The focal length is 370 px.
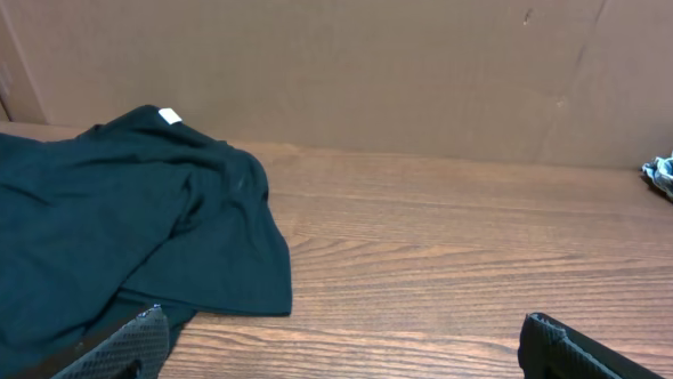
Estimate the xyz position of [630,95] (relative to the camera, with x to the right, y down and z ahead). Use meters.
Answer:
(0.460, -0.148, 0.564)

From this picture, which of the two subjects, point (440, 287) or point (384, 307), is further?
point (440, 287)

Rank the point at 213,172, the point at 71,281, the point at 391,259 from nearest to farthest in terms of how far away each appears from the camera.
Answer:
1. the point at 71,281
2. the point at 391,259
3. the point at 213,172

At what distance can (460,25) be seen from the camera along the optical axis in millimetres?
512

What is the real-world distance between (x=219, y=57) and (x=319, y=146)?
20.1 cm

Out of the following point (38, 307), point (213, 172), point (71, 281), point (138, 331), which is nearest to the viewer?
point (138, 331)

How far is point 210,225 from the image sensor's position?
0.382 meters

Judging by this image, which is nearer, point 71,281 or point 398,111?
point 71,281

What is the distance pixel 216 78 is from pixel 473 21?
38.0 cm

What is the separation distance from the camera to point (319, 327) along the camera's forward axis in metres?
0.301

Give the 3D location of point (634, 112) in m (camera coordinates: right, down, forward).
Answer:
(0.481, -0.124, 0.579)

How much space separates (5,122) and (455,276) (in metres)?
0.719

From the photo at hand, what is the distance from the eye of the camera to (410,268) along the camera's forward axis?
0.371 meters

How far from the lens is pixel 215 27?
0.521 metres

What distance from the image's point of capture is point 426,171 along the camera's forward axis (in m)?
0.569

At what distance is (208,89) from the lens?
57.1 centimetres

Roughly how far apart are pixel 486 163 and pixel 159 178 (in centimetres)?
49.0

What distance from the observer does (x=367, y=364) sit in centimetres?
27.3

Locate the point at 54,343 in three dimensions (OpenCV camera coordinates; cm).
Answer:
(-19.3, 10.5, 25.5)

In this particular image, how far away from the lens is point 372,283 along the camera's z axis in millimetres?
349

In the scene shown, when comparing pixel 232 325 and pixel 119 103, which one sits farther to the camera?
pixel 119 103

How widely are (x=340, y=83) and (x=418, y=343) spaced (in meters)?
0.394

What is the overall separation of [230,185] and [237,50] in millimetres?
218
